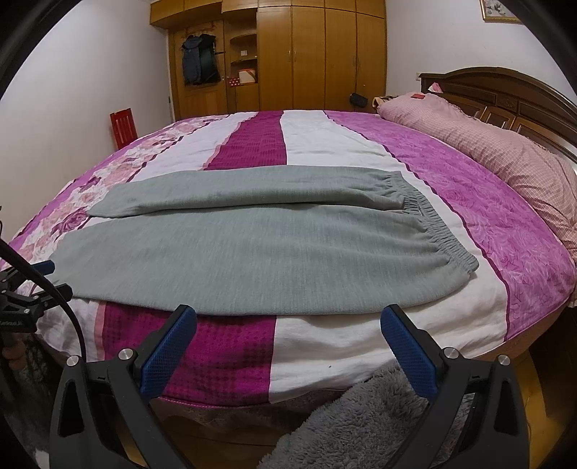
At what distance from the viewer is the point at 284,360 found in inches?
6.17

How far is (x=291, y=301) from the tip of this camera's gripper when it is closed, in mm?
51

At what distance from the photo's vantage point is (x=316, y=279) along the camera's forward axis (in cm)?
19.7

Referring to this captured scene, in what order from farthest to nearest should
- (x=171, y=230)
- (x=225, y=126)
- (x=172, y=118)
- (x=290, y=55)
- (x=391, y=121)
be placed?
(x=172, y=118)
(x=290, y=55)
(x=391, y=121)
(x=225, y=126)
(x=171, y=230)

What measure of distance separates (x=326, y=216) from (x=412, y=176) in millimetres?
283

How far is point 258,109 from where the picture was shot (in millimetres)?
2522

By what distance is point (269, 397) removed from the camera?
142 mm

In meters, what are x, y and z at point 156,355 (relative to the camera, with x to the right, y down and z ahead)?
(-0.049, 0.042, 0.064)

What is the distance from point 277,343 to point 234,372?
4.1cm

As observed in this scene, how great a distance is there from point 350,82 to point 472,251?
9.550 ft

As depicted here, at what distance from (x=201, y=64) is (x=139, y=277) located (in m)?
3.471

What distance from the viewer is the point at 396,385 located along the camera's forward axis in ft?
0.403

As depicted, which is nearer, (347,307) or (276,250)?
(347,307)

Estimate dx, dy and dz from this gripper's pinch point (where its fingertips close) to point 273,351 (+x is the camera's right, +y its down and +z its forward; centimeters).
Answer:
(-1.3, 4.7, 2.8)

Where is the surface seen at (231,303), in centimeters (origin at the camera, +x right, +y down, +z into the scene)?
(-4.7, 5.1, 17.5)

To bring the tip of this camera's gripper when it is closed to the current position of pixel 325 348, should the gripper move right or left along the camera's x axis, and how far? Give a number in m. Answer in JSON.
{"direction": "right", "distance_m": 0.028}

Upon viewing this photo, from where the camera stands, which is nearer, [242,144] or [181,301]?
[181,301]

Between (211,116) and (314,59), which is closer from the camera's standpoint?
(211,116)

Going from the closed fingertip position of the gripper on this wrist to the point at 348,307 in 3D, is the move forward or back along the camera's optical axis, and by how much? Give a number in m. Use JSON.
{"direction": "forward", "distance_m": 0.046}

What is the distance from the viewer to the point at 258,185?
32.4 centimetres

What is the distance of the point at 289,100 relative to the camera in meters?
2.395

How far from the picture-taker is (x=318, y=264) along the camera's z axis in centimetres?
21.0

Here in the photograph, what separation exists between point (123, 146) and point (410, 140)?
8.070ft

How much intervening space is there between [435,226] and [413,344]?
0.815 feet

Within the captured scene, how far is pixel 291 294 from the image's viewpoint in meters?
0.184

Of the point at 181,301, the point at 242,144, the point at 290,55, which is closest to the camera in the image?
the point at 181,301

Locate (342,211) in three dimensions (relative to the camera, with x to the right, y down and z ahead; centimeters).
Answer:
(6.8, -3.9, 28.0)
